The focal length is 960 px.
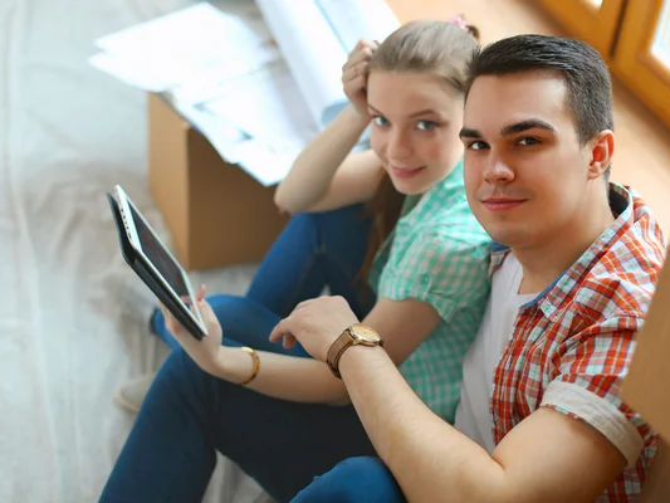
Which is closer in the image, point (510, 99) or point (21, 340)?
point (510, 99)

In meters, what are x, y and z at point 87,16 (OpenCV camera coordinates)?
(-0.71, -0.67, 2.74)

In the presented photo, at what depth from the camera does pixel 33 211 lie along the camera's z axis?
6.80 ft

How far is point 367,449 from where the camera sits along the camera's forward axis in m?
1.23

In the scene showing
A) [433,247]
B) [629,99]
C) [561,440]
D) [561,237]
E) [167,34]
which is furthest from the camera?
[167,34]

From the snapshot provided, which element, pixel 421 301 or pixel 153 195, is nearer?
pixel 421 301

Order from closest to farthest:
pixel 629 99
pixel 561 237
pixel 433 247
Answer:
pixel 561 237 → pixel 433 247 → pixel 629 99

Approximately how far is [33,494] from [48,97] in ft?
4.12

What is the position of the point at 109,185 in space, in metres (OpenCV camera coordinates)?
(-0.51, -0.15, 2.18)

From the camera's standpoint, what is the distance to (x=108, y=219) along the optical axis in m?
2.08

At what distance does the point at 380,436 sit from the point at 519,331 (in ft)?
0.65

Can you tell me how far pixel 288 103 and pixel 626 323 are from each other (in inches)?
41.0

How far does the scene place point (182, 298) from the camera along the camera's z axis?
1.27m

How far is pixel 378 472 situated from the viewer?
0.95 meters

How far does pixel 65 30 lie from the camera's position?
2.68 meters

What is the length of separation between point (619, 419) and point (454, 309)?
36 centimetres

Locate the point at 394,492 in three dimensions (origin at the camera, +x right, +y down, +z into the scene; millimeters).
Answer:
(58, 237, 941)

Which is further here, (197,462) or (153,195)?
(153,195)

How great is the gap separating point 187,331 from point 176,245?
0.81 metres

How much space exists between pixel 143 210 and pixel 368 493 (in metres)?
1.29

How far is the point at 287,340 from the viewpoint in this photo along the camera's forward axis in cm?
121

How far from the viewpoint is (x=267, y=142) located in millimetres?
1693

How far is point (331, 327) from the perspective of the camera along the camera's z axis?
1.13 m
